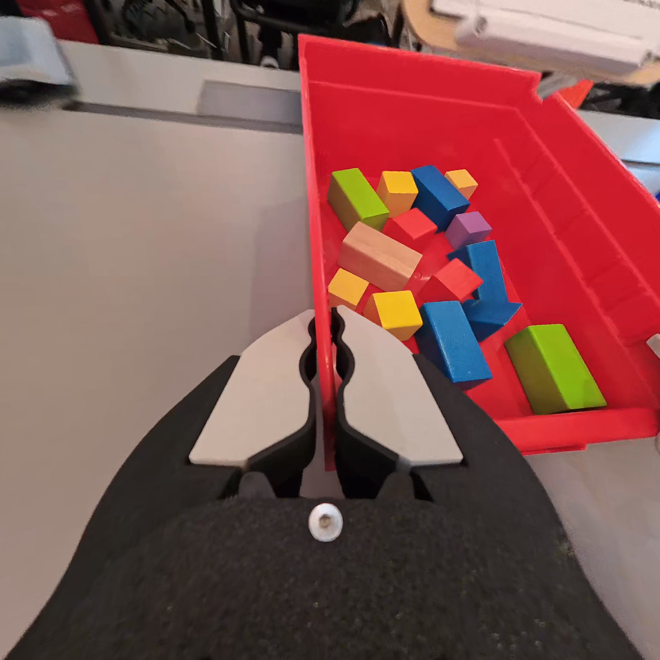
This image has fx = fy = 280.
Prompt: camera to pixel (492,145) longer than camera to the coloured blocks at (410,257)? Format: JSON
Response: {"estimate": true}

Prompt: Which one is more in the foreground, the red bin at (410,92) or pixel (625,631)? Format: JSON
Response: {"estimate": "pixel (625,631)"}

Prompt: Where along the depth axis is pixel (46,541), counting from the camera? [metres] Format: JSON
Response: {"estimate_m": 0.156}

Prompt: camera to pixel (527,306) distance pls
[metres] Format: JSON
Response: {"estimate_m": 0.245}

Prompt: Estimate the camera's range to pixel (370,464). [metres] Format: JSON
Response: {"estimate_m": 0.069}

